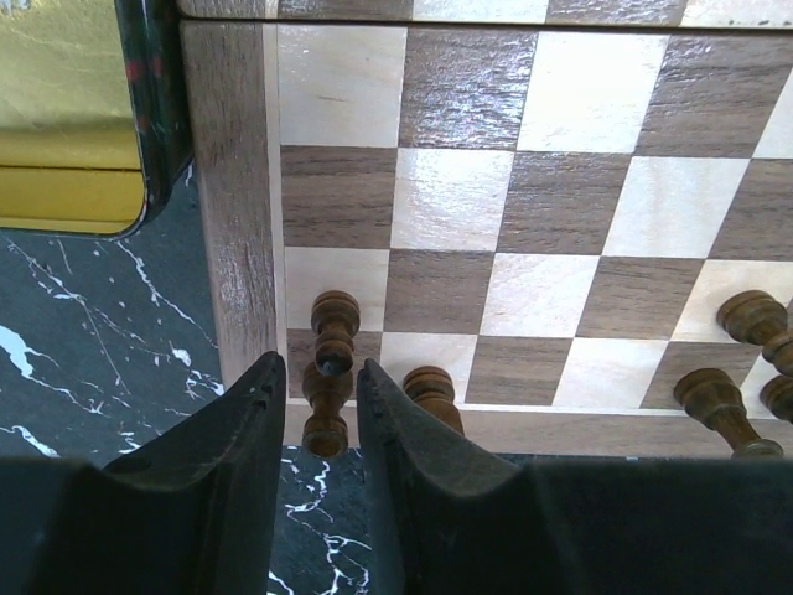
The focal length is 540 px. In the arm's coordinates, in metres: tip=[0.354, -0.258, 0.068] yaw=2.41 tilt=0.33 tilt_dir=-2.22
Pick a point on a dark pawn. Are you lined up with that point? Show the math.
Dark pawn: pixel (751, 315)
Going straight down, the gripper lands at: (318, 366)
Error right in the image ≈ 0.125 m
Error up in the image ≈ 0.009 m
Image right, in the arm's axes = (cos(yaw), sin(yaw)) = (cos(2.41), sin(2.41)) = (-0.744, 0.668)
Image up, in the arm's axes = (-sin(yaw), cos(yaw)) = (-0.668, -0.744)
Move = error right · image right + error up · image up = 0.125 · (-0.744, 0.668) + 0.009 · (-0.668, -0.744) = (-0.099, 0.077) m
New position = tip + move = (0.354, -0.258) + (-0.099, 0.077) = (0.255, -0.181) m
Length of the move = √((-0.099)² + 0.077²) = 0.125 m
Lined up (within 0.02 m)? 0.125 ≥ 0.02, so no
